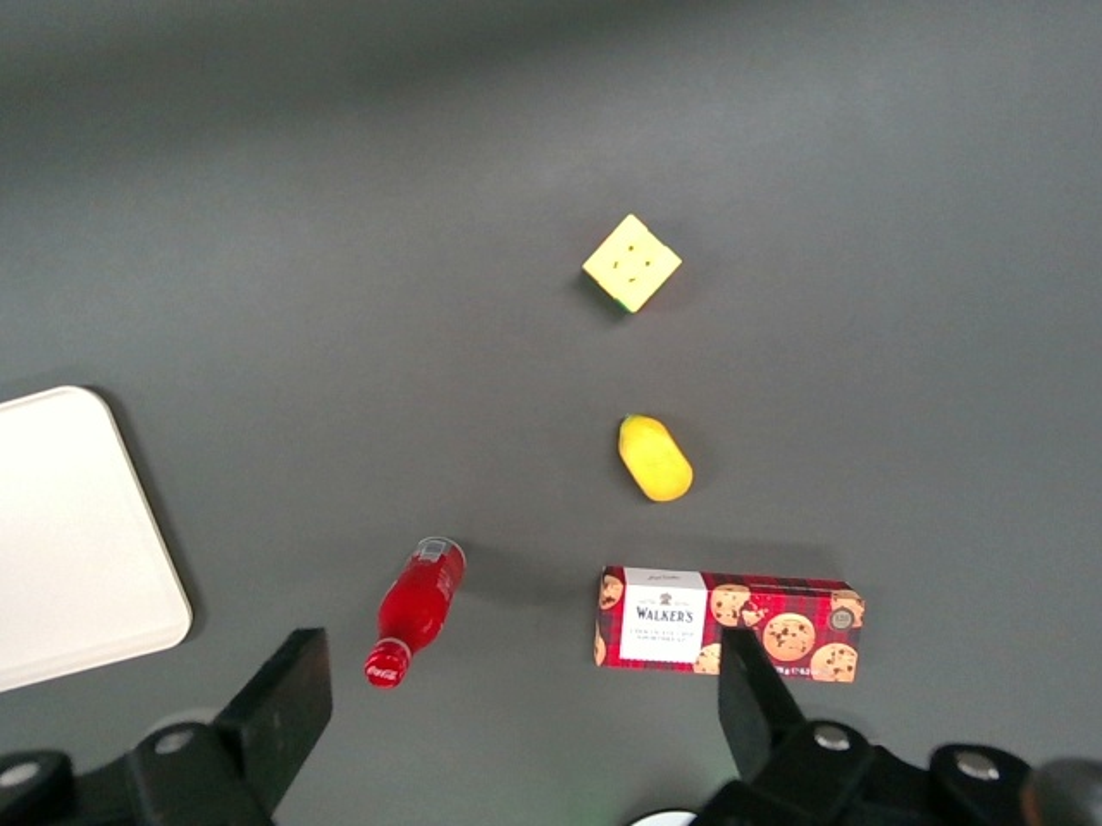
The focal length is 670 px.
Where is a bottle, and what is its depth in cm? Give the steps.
Position in the image: (415, 606)
Edge pixels: (385, 599), (442, 627)
Span in pixels = √((442 - 385)² + (627 - 599)²) = 64 px
Actual span ≈ 5.0 cm
Depth = focal length · actual span / span in pixels = 670 · 5.0 / 64 = 52.3 cm
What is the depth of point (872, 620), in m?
0.65
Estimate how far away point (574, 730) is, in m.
0.67
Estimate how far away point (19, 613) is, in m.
0.65
